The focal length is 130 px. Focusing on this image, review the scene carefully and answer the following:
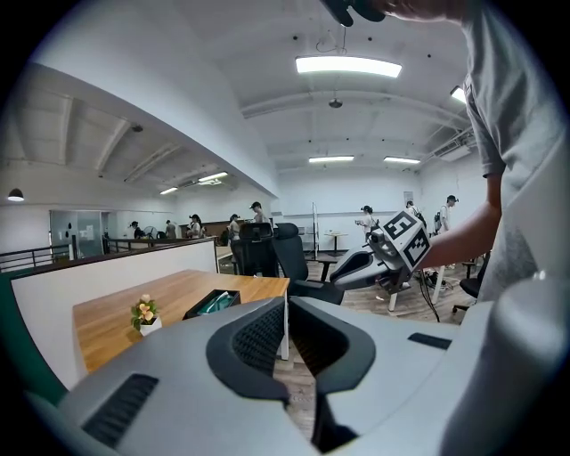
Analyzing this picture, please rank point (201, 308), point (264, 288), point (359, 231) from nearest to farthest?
point (201, 308)
point (264, 288)
point (359, 231)

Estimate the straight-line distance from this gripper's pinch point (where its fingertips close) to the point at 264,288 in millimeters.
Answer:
748

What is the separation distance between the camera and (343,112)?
2262 mm

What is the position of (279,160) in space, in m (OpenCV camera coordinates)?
(-0.193, -2.355, 4.304)

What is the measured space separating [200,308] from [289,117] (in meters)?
3.52

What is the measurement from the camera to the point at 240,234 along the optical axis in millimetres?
1330

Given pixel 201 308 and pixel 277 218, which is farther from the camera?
pixel 277 218

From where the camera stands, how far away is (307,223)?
15.234 feet

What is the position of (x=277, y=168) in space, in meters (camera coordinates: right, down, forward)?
(-0.272, -2.224, 4.668)

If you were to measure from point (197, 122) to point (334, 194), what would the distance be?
4.32 metres

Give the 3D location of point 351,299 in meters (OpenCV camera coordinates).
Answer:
(0.973, 1.032, 1.721)

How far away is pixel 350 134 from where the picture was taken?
2.98 metres

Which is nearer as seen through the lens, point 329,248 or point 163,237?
point 163,237

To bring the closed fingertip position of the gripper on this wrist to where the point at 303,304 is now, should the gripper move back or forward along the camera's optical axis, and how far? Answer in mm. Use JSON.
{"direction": "back", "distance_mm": 20}

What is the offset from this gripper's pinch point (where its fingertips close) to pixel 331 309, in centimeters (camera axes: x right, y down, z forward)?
(2.3, 0.0, -3.1)

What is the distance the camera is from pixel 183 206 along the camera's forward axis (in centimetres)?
543.9

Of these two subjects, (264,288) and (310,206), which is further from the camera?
(310,206)

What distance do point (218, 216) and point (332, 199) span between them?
4.48 meters

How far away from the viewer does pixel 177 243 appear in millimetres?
1070

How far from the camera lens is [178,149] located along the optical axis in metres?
2.89

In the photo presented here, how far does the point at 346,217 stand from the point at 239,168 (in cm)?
375.4

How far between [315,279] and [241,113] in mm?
3756

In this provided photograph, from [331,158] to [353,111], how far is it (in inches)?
51.43

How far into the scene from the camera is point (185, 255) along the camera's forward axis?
1.13 metres

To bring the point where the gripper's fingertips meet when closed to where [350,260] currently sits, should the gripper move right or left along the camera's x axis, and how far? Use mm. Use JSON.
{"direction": "right", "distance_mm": 133}

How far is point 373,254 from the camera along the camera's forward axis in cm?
23.7

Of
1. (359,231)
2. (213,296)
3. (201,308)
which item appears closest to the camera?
(201,308)
